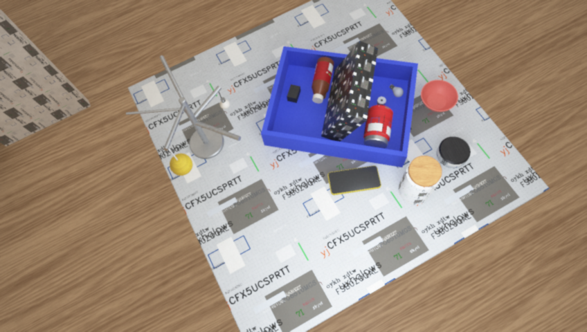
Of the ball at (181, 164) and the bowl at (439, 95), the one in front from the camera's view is the ball.
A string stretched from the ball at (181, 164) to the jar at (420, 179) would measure 0.6 meters.
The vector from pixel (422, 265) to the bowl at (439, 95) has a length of 0.8 meters.
